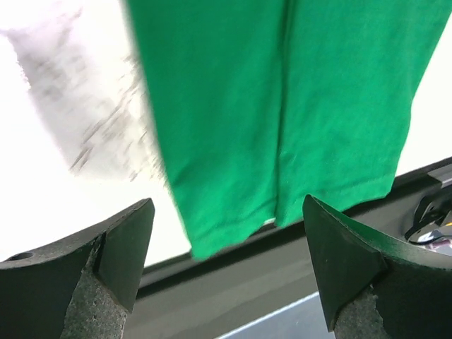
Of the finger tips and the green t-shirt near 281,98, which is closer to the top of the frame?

The green t-shirt near 281,98 is closer to the top edge than the finger tips.

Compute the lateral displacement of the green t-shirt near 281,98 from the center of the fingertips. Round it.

3 centimeters right to line up with the green t-shirt near 281,98.

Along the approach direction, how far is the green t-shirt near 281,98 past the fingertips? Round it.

Around 5 centimeters forward.

